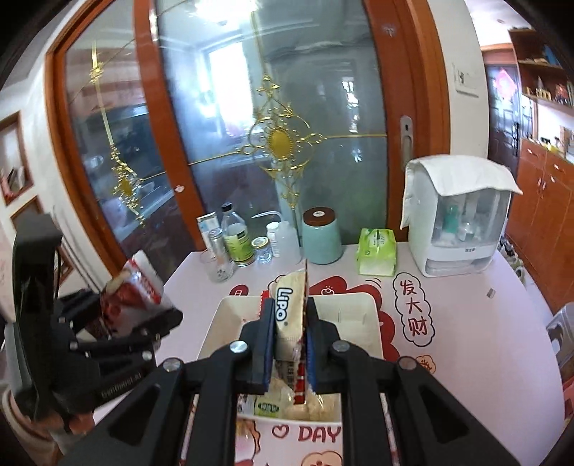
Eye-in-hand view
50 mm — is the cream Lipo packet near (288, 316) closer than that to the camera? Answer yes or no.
no

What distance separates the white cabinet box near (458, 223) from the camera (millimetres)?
396 mm

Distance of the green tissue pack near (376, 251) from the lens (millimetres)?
513 mm

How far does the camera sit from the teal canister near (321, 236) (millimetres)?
562 mm

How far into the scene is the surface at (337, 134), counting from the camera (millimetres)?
518 mm

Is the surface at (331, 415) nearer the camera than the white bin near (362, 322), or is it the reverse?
the surface at (331, 415)

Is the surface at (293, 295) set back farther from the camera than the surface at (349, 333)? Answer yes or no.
no

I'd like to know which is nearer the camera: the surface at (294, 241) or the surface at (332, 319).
the surface at (332, 319)

